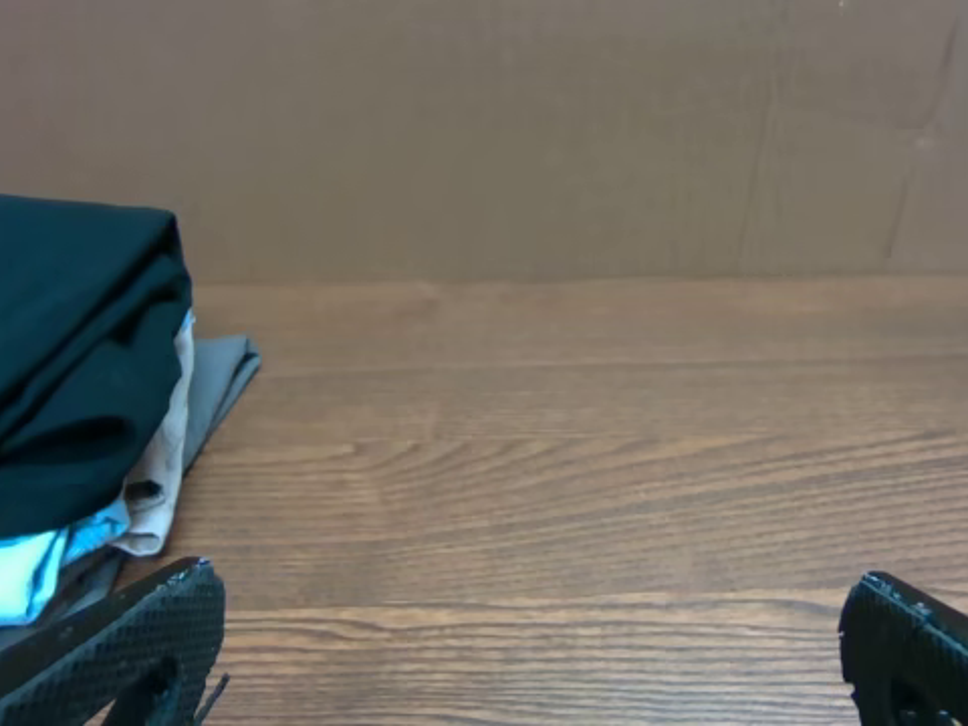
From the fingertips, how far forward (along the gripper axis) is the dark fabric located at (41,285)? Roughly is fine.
226 millimeters.
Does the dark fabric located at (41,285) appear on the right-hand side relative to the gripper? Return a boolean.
False
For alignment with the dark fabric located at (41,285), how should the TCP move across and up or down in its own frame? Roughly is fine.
Left 240 millimeters / down 31 millimeters.
